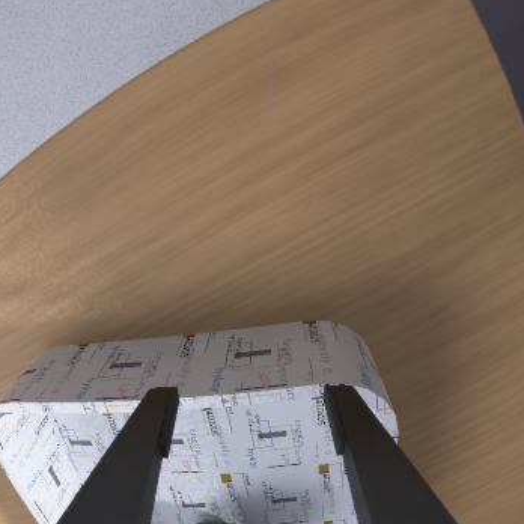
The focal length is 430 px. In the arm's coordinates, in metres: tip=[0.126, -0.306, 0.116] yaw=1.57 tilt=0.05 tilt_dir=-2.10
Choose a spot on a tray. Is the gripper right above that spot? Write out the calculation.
Tray: at (213, 452)
Going straight down, the gripper lands at: (256, 305)
Offset right in the picture ≈ -0.021 m
Offset up in the picture ≈ -0.079 m
Picture right, in the arm's axes = (cos(yaw), sin(yaw)) = (cos(1.57), sin(1.57)) = (0.001, 1.000)
Picture up, in the arm's axes = (-sin(yaw), cos(yaw)) = (-1.000, 0.001)
Move = offset right × picture right + offset up × picture up = -0.021 × (0.001, 1.000) + (-0.079) × (-1.000, 0.001) = (0.079, -0.021) m
Target = tip + move = (0.126, -0.306) + (0.079, -0.021) = (0.205, -0.327) m
Length of the move = √(0.079² + (-0.021)²) = 0.082 m
Lined up (within 0.02 m)? 0.082 ≥ 0.02, so no
